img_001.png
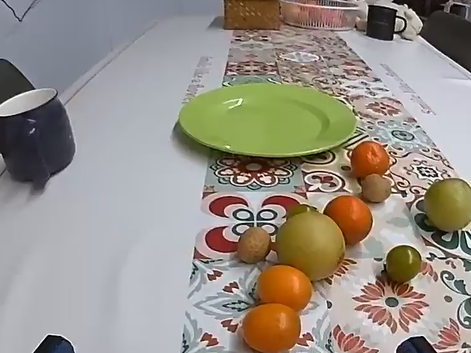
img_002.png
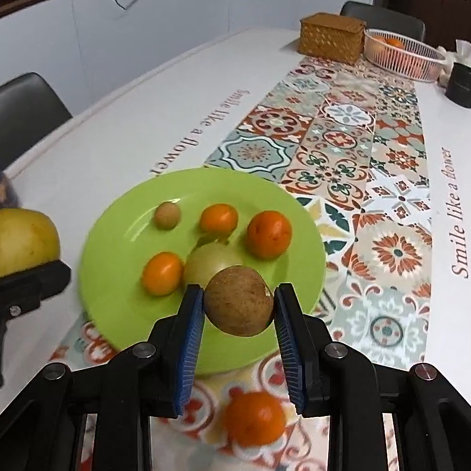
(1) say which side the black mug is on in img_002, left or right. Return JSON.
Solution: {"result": "right"}
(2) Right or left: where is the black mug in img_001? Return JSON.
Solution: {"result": "left"}
